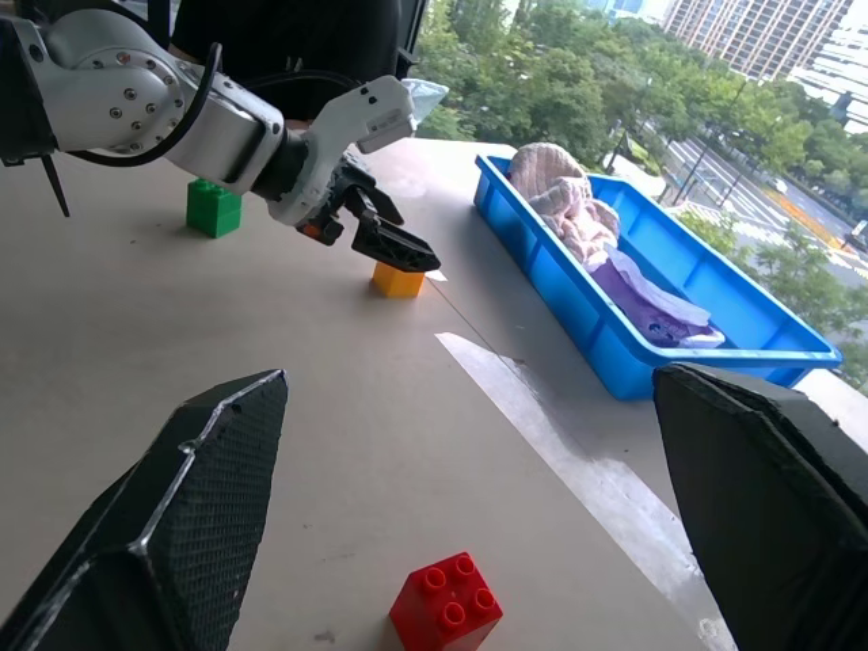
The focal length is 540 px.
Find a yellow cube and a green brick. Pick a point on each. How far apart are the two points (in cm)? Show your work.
Yellow cube: at (396, 284), depth ≈ 42.7 cm
Green brick: at (212, 206), depth ≈ 41.6 cm
Gap in the image plane ≈ 15.6 cm
Depth gap = 42.7 - 41.6 = 1.1 cm
Distance = √(gap in the image plane² + depth gap²) = √(15.6² + 1.1²) = 15.6 cm
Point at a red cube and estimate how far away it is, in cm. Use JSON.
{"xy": [444, 610], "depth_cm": 20.7}
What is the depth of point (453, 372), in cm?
38.3
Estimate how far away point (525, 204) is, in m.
0.52
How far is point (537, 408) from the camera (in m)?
0.38
